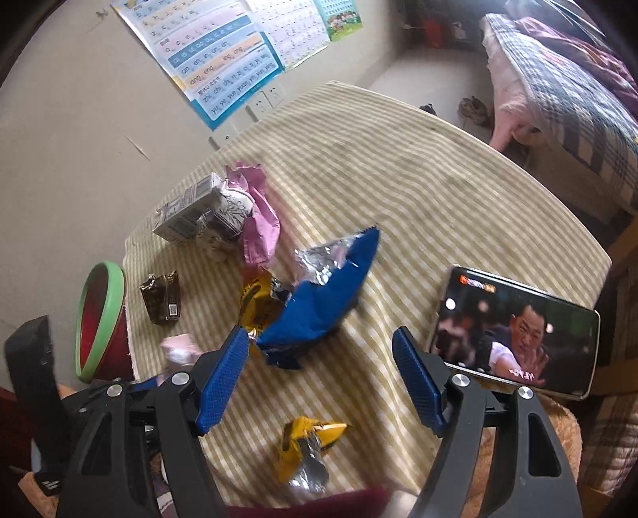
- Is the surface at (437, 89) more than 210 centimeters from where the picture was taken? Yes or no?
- No.
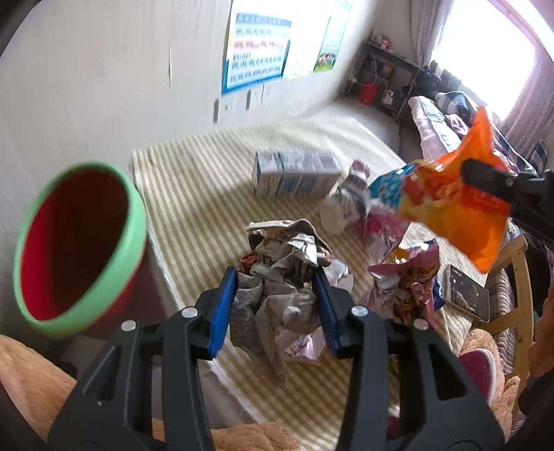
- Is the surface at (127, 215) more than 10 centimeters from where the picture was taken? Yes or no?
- Yes.
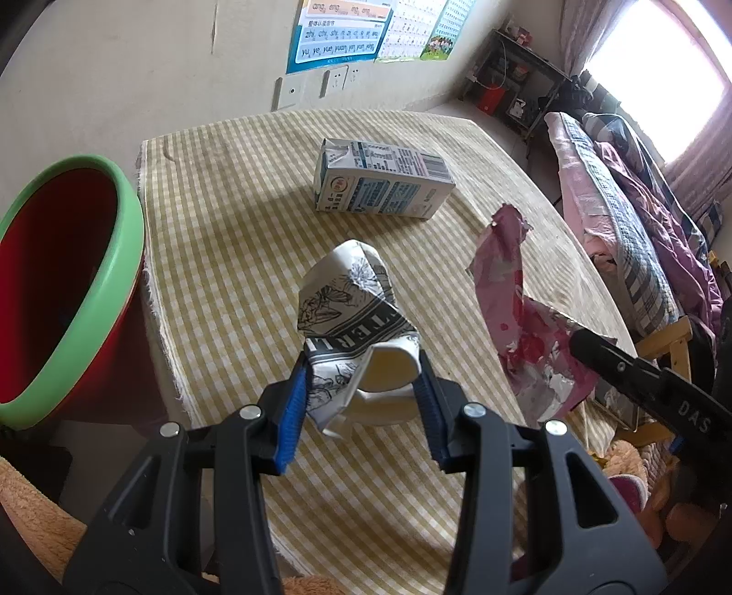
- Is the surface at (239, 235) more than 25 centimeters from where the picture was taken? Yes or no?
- No.
